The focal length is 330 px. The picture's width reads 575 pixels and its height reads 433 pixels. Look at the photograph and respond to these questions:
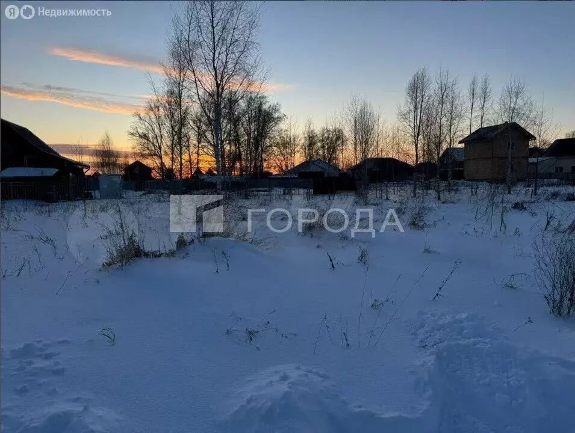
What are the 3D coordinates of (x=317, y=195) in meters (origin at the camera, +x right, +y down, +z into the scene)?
(2.34, -1.69, 26.34)

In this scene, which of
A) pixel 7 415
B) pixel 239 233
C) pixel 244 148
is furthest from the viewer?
pixel 244 148

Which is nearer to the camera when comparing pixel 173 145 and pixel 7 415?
pixel 7 415

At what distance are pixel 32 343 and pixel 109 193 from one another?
27.5m

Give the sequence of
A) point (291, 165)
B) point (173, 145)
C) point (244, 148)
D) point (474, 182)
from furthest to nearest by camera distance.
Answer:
1. point (291, 165)
2. point (244, 148)
3. point (474, 182)
4. point (173, 145)

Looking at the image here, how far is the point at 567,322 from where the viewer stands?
3988 mm

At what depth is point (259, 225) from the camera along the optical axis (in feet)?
36.0

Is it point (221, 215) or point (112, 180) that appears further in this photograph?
point (112, 180)

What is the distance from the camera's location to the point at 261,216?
45.8 feet

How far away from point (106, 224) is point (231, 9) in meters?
7.84

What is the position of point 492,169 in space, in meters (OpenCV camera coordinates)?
(19.19, -4.36, 31.05)

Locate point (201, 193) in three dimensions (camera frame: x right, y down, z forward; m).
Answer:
(-3.10, -0.84, 11.97)

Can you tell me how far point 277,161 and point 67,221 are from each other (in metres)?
39.4

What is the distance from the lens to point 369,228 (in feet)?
33.6

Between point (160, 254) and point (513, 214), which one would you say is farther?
point (513, 214)

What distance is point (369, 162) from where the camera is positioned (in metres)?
27.0

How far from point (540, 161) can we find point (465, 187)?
23647mm

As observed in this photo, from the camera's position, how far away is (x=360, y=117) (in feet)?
77.3

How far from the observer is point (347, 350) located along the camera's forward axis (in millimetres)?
3529

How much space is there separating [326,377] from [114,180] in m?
32.4

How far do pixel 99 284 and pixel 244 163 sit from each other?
109ft

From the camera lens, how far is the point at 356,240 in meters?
8.55

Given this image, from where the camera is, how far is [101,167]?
63969 millimetres
